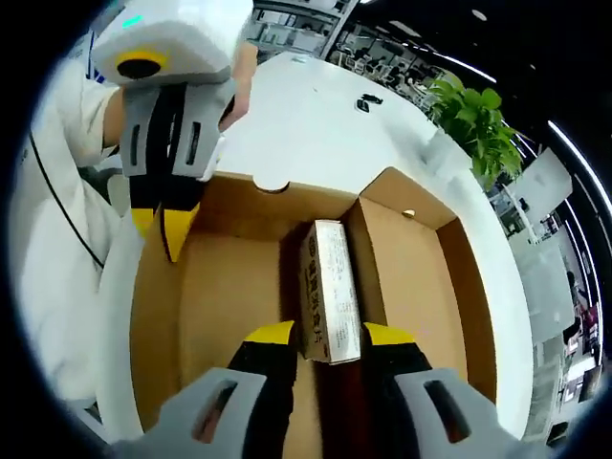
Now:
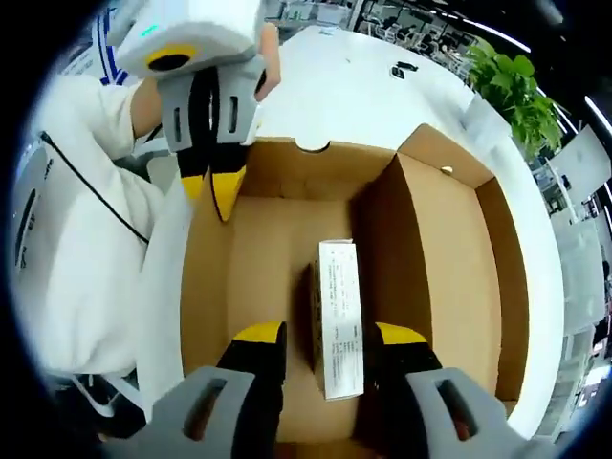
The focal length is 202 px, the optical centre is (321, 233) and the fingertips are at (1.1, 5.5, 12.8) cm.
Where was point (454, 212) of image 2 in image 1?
[416, 256]
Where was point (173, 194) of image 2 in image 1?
[127, 221]
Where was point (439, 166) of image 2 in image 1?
[401, 210]
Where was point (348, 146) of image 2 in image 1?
[308, 188]
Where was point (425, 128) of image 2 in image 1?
[389, 172]
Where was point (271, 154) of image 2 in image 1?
[228, 191]
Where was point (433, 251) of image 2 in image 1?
[392, 291]
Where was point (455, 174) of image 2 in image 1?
[417, 217]
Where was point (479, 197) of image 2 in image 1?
[440, 238]
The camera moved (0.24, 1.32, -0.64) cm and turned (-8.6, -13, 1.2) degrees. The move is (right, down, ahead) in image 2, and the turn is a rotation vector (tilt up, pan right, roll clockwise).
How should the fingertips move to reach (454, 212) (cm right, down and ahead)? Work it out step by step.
Match in image 1: (416, 256)
Lens distortion: too large to triangulate
Depth by eye ≈ 16.4 cm
Right of the camera ≈ 12.9 cm
Down from the camera ≈ -2.0 cm
From the fingertips = (right, down, depth) - fingertips = (12.9, -2.0, 16.4) - (1.1, 5.5, 12.8) = (11.8, -7.5, 3.6) cm
If I closed now, would that point be between the fingertips? no
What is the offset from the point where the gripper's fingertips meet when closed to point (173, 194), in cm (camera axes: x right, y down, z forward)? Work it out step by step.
Match in image 1: (127, 221)
Lens distortion: too large to triangulate
Depth by eye ≈ 21.0 cm
Right of the camera ≈ -19.5 cm
Down from the camera ≈ -5.1 cm
From the fingertips = (right, down, depth) - fingertips = (-19.5, -5.1, 21.0) - (1.1, 5.5, 12.8) = (-20.6, -10.6, 8.2) cm
If I closed now, would that point be between the fingertips? no
